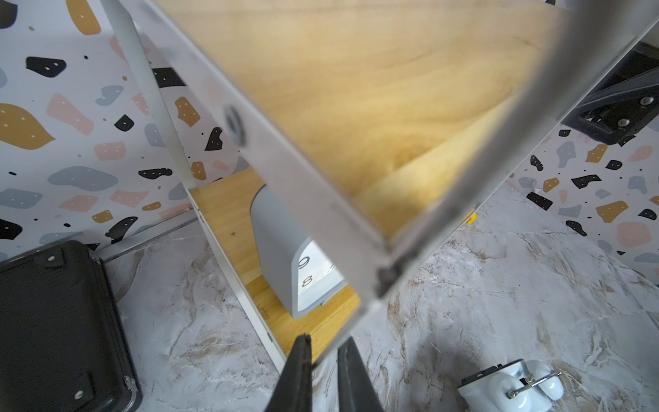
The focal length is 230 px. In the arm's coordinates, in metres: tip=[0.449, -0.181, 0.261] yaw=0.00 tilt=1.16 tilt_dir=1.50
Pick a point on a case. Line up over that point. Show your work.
Case: at (53, 321)
Where the gripper would land: (296, 391)
Offset right in the picture ≈ -0.257 m
Offset up in the picture ≈ 0.049 m
Picture right, in the arm's axes = (cos(yaw), sin(yaw)) = (cos(0.00), sin(0.00)) = (1.000, 0.000)
Picture up, in the arm's axes = (-sin(yaw), cos(yaw)) = (0.000, 1.000)
Move = offset right × picture right + offset up × picture up = -0.257 × (1.000, 0.000) + 0.049 × (0.000, 1.000) = (-0.257, 0.049) m
Goal = tip + move = (0.449, -0.181) + (-0.257, 0.049) = (0.192, -0.132) m
Length of the move = √((-0.257)² + 0.049²) = 0.262 m
Lined up already (within 0.02 m)? 0.262 ≥ 0.02, so no
